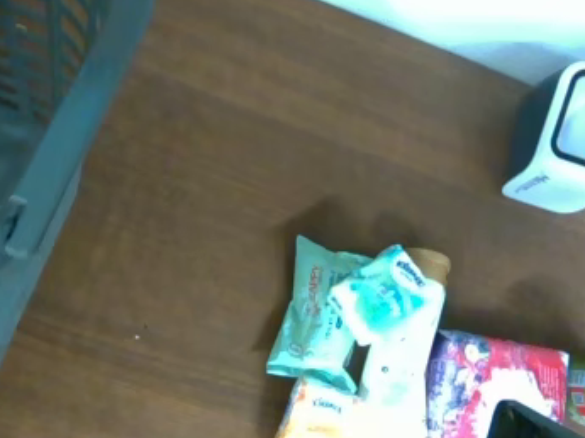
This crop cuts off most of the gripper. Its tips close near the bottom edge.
To center the gripper on the packet @ <312, 347>, go left or right? Answer: right
The packet @ <312, 347> — how far ahead of the fingertips along the approach axis (mm)? Just the number. Answer: 304
